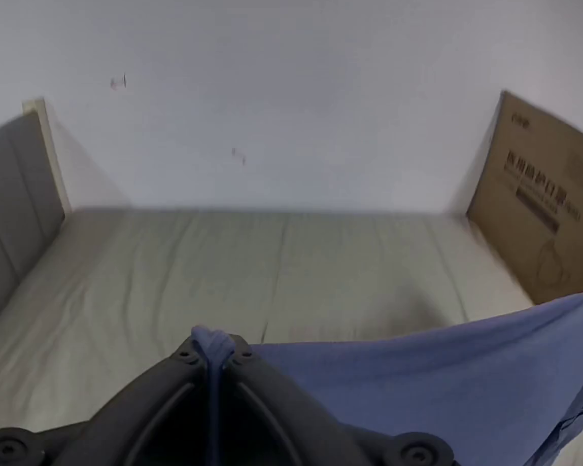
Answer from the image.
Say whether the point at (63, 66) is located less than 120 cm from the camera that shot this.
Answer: yes
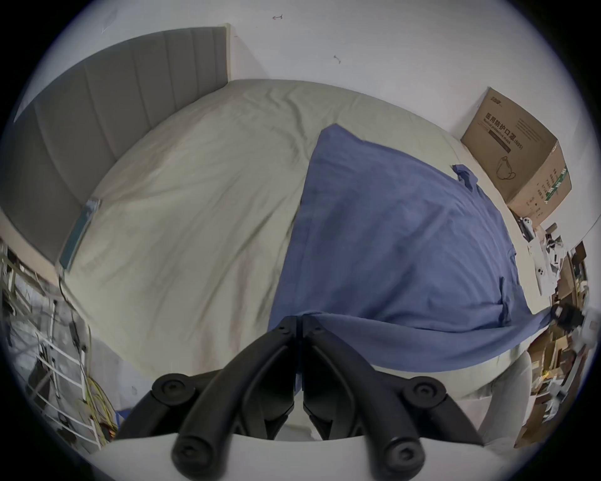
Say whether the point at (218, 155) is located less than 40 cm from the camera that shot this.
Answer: yes
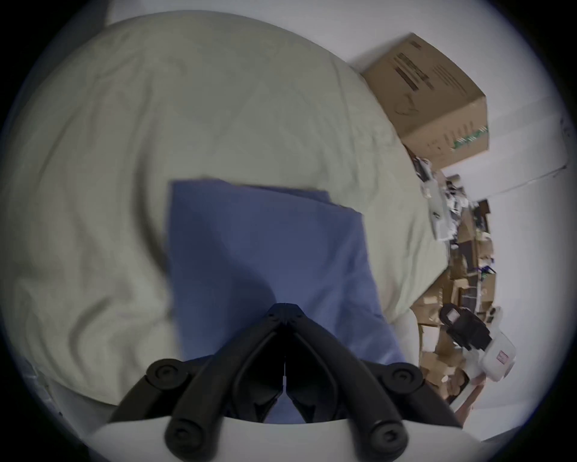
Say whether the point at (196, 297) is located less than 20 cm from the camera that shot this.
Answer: yes
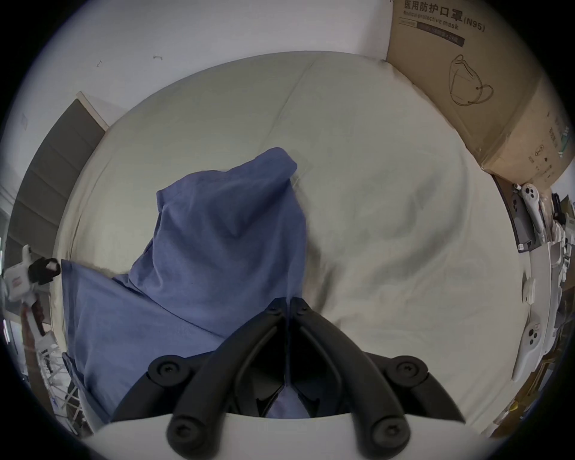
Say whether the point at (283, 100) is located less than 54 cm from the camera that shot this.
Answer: yes
